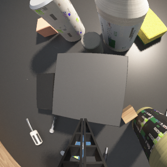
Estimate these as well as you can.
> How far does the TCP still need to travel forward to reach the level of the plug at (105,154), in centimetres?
The plug at (105,154) lies ahead of the gripper tips, along the gripper axis, by 4.3 cm.
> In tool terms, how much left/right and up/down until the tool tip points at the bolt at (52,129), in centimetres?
Lining up the fingers on the bolt at (52,129) means moving them 7.7 cm left and 10.8 cm down.
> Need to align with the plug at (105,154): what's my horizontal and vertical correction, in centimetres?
The gripper is lined up with the plug at (105,154) once it moves 5.4 cm right and 14.1 cm down.
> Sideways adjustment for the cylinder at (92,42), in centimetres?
The off-center distance of the cylinder at (92,42) from the gripper centerline is 1.3 cm right.
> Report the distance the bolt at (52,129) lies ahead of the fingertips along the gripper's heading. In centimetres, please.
Along the tool axis, the bolt at (52,129) sits beyond the tool tip by 9.3 cm.
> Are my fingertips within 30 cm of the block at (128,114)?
Yep.
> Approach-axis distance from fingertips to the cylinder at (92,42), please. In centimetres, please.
The remaining forward travel before the fingers are even with the cylinder at (92,42) is 8.2 cm.
